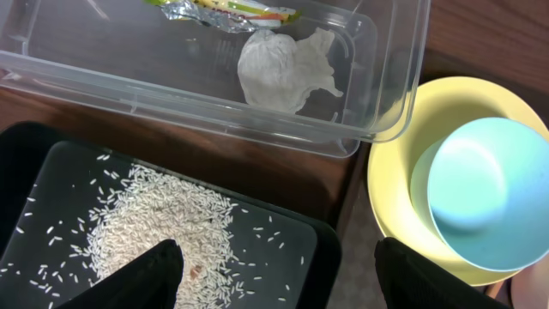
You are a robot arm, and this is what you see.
Prompt: find the forward offset of the crumpled tissue at (283, 69) from the fingertips along the gripper's pointing direction
(Unit: cm) Digits only.
Response: 16

Prompt: find the forward offset of the black tray at (35, 163) from the fingertips along the gripper's pointing direction
(Unit: cm) Digits only.
Response: 14

Prompt: For the fingers to point straight at the crumpled tissue at (283, 69), how much horizontal and vertical travel is needed? (Unit: cm) Digits only. Use signs: + is left and up.
Response: [-1, 4]

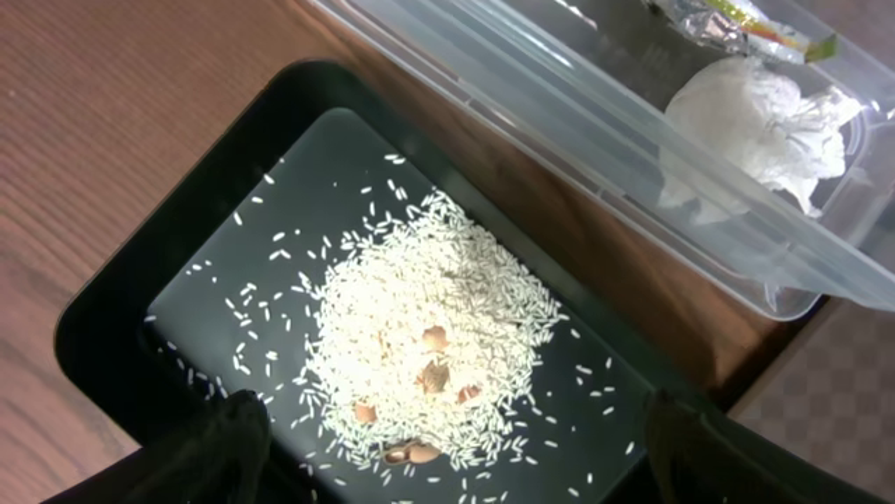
Prompt: find the forward offset of the black tray at (119, 329) from the fingertips along the gripper's pointing direction
(Unit: cm) Digits only.
Response: 12

